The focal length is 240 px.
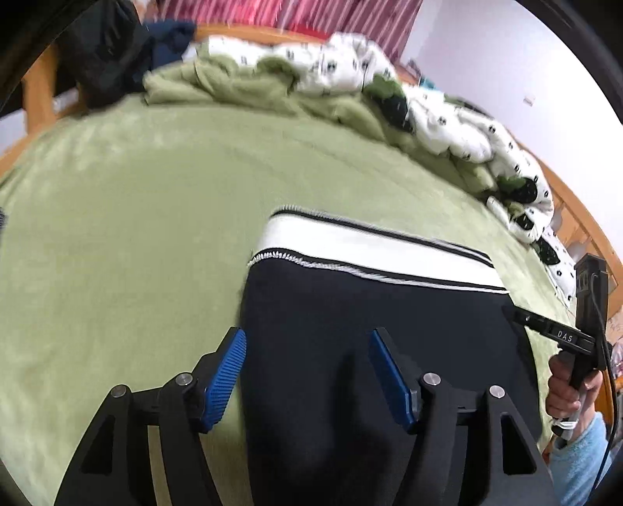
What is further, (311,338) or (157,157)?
(157,157)

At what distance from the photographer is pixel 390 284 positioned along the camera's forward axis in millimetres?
167

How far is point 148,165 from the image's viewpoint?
249 millimetres

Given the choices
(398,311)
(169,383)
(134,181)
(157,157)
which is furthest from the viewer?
(157,157)

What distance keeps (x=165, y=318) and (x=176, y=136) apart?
338 millimetres

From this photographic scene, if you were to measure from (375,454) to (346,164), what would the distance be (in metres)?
0.43

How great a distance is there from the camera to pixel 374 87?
50.7cm

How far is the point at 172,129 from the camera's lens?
33.4cm

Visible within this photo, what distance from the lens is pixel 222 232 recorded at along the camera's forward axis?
213 millimetres

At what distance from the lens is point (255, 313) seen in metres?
0.13

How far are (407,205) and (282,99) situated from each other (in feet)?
1.38

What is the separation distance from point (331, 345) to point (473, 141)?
0.73 m

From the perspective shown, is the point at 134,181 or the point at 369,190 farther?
the point at 369,190

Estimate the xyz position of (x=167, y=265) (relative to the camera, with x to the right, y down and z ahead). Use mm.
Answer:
(-114, -5, 172)

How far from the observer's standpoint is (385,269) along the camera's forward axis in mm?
171

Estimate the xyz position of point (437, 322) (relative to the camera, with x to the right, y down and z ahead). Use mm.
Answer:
(103, 41, 167)

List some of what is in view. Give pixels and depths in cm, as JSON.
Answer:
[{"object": "black pants", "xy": [324, 337], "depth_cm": 13.5}, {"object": "spotted white quilt", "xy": [460, 129], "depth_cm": 49.2}, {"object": "bed", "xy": [129, 241], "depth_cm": 17.2}]

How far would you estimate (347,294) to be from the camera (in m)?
0.15
